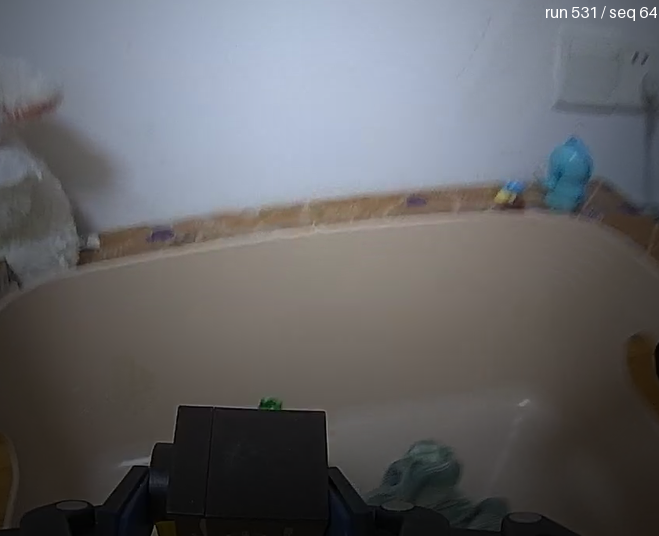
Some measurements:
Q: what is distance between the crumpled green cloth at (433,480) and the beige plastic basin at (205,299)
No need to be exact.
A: 13 cm
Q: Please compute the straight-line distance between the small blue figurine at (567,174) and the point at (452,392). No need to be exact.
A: 33 cm
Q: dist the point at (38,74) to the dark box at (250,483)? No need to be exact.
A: 38 cm
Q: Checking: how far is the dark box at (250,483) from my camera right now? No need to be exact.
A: 13 cm
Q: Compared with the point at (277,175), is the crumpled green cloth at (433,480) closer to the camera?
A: yes
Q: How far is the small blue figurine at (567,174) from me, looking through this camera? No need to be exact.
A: 55 cm
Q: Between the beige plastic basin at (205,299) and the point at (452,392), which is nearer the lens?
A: the beige plastic basin at (205,299)
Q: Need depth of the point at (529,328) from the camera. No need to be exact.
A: 31 cm
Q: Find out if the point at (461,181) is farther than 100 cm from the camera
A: no
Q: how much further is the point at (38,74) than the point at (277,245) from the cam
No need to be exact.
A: 12 cm
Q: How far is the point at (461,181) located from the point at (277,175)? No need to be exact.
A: 20 cm
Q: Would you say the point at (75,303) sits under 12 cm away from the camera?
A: no
